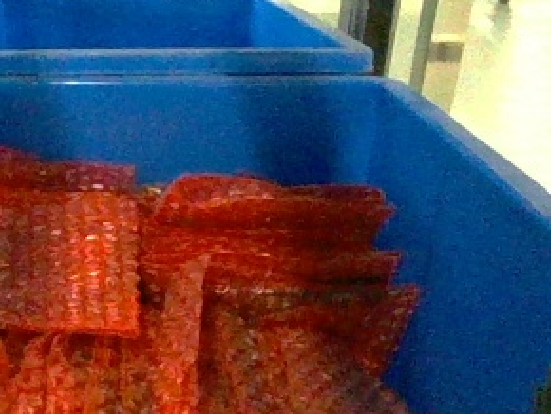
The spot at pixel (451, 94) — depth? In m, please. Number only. 0.824
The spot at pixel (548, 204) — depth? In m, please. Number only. 0.329
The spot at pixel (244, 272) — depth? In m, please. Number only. 0.418
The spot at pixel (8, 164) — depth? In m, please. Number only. 0.455
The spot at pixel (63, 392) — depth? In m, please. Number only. 0.309
